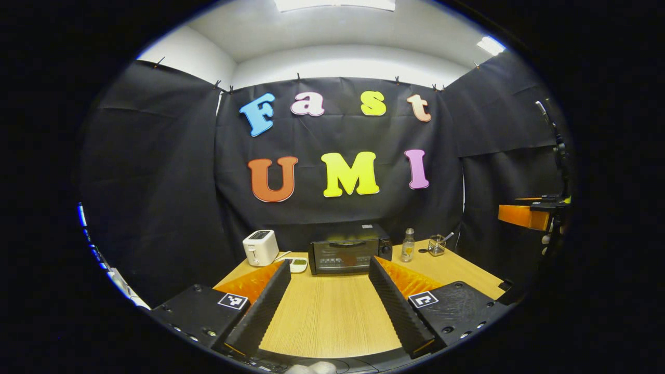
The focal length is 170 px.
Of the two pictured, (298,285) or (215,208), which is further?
(215,208)

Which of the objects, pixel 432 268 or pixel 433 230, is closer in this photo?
pixel 432 268

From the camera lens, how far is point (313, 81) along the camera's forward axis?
92.1 cm

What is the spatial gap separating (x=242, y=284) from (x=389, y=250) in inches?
22.74

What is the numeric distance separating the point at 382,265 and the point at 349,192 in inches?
32.10

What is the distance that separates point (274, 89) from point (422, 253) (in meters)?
1.470

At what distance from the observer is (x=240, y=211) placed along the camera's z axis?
2.870ft

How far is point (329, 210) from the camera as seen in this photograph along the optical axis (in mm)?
919

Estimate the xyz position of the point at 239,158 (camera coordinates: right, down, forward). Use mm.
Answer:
(-555, -225, 877)

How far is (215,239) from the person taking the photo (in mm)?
766

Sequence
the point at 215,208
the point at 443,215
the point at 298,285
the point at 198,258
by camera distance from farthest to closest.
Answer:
the point at 443,215 > the point at 215,208 > the point at 198,258 > the point at 298,285

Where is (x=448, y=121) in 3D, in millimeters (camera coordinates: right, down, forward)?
(866, -585, 897)

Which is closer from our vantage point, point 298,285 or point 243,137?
point 298,285

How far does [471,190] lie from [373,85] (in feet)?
3.482

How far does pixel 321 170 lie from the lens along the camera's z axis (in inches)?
36.51

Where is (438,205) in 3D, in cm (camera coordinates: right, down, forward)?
(70.9, 10.9, 92.4)

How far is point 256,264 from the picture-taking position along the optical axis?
2.101 feet

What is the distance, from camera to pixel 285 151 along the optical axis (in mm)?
923

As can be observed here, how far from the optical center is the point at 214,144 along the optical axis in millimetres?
804

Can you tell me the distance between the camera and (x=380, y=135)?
94.4 cm

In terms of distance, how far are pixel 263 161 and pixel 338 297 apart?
87.2cm

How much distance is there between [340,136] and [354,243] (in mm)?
688

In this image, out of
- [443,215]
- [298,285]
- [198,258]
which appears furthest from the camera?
[443,215]
